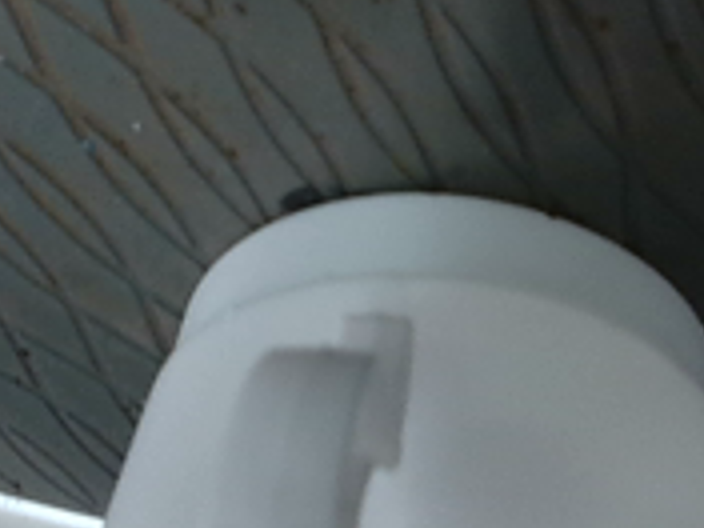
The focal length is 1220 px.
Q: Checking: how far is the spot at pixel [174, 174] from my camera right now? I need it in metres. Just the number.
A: 0.129
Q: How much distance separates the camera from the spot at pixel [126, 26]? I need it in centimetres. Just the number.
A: 11.4
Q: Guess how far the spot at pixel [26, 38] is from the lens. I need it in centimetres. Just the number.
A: 11.7
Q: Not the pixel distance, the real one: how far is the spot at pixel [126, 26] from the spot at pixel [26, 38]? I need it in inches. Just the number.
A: 0.4
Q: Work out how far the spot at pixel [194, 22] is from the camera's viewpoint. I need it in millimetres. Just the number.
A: 113
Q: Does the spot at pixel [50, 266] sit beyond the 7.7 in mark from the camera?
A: no
